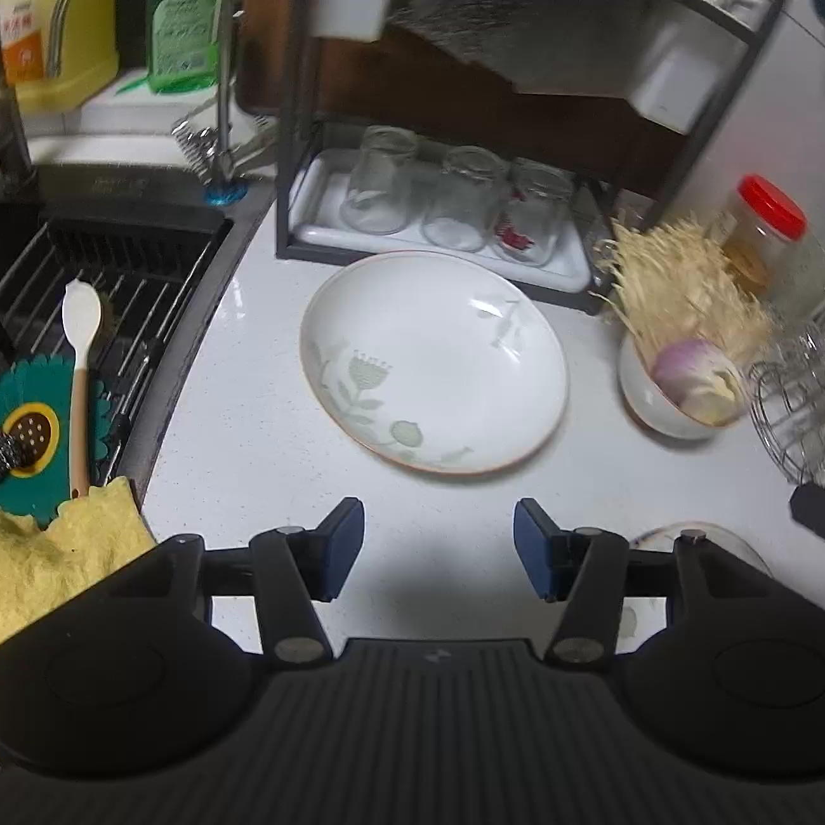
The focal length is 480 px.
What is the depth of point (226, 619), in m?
0.22
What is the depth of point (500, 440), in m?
0.31
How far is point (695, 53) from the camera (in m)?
0.22
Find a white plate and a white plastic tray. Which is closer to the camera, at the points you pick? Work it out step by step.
White plate: at (425, 353), depth ~ 34.8 cm
White plastic tray: at (315, 221), depth ~ 39.5 cm
Depths: 34.8 < 39.5
Closer: white plate
